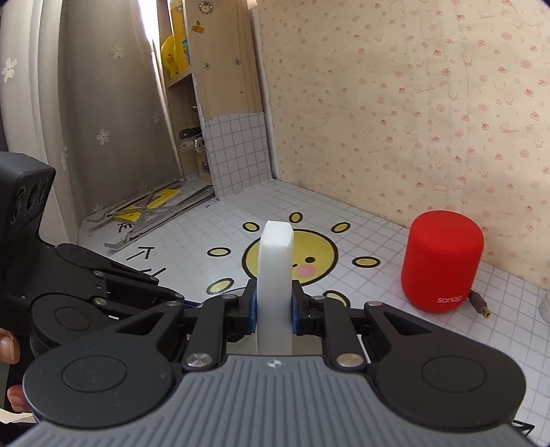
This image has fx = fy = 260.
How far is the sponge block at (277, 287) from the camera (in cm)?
11.1
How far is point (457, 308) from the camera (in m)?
0.204
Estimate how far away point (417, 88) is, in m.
0.239
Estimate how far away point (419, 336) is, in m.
0.061
